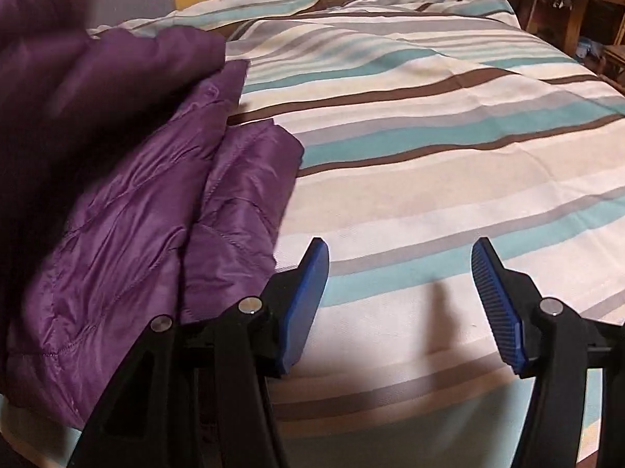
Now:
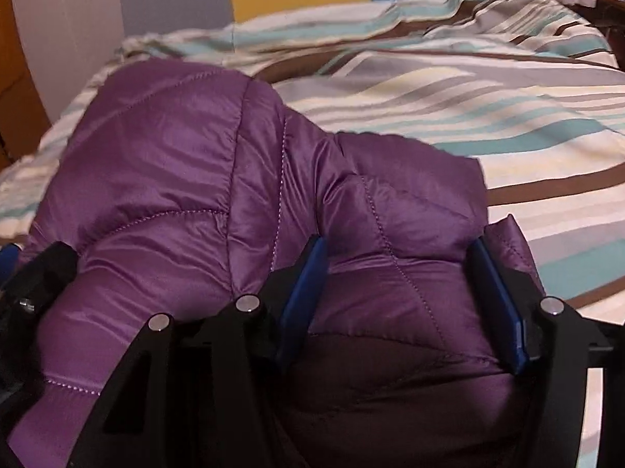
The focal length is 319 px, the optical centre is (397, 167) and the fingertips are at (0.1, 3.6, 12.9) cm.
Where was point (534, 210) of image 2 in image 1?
[351, 109]
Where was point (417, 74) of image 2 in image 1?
[292, 30]
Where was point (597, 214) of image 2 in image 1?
[407, 111]
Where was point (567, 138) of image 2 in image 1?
[400, 63]
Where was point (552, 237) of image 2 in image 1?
[354, 123]
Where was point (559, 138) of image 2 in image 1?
[394, 64]
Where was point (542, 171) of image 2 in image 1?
[372, 86]
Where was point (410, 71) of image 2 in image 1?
[288, 28]
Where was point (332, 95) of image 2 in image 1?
[233, 53]
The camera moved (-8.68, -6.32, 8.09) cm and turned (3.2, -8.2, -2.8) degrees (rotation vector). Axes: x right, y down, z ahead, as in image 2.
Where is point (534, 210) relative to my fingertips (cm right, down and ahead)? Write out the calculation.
Match in image 1: (351, 109)
Lens distortion: too large to triangulate
Depth ≈ 19.1 cm
Right of the camera ≈ 8.8 cm
Down from the camera ≈ 2.8 cm
From the fingertips = (right, down, depth) - fingertips = (8.8, 2.8, 19.1) - (0.1, 3.6, 12.9) = (8.7, -0.8, 6.2) cm
Would closing now pinch that exact spot? no
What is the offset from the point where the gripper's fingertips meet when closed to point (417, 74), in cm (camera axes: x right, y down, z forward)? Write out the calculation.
Match in image 1: (292, 30)
Lens distortion: too large to triangulate
Depth ≈ 28.6 cm
Right of the camera ≈ 1.8 cm
Down from the camera ≈ -8.6 cm
From the fingertips = (right, down, depth) - fingertips = (1.8, -8.6, 28.6) - (0.1, 3.6, 12.9) = (1.7, -12.2, 15.7) cm
Would closing now pinch that exact spot? no
